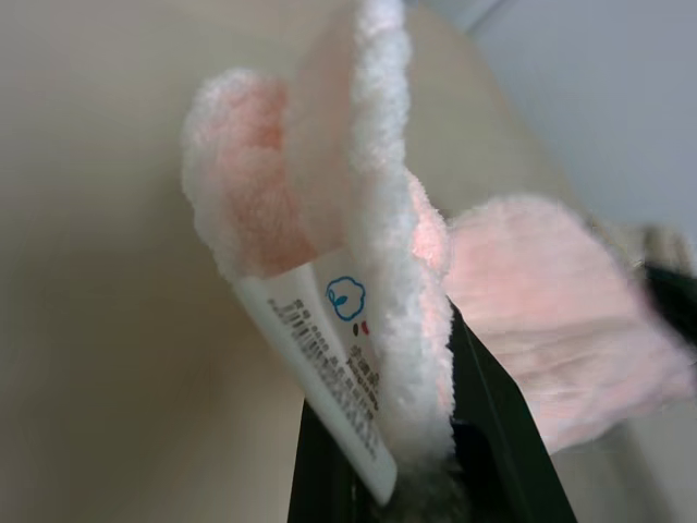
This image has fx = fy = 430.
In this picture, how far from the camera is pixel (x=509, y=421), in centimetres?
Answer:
roughly 6.2 cm
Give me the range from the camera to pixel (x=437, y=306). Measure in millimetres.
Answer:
roughly 68 mm
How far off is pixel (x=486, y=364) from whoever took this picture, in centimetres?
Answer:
roughly 6.9 cm
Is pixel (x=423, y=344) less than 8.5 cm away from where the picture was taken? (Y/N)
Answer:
Y
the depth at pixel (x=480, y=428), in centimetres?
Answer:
roughly 5.9 cm
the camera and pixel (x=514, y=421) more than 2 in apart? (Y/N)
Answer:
Y
